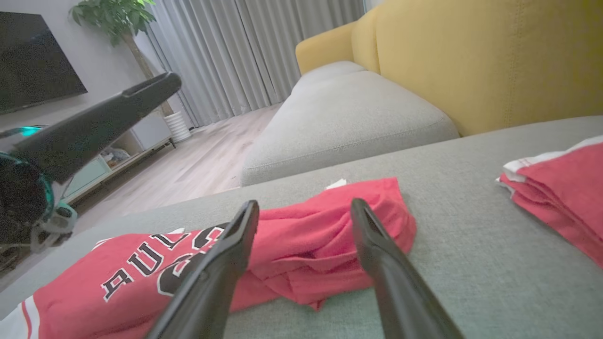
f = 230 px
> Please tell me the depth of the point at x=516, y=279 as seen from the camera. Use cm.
15 cm
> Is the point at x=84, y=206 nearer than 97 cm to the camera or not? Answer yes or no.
no
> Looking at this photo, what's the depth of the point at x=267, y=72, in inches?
132 in
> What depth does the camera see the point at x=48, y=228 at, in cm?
11 cm
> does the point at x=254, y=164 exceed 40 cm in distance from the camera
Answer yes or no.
yes
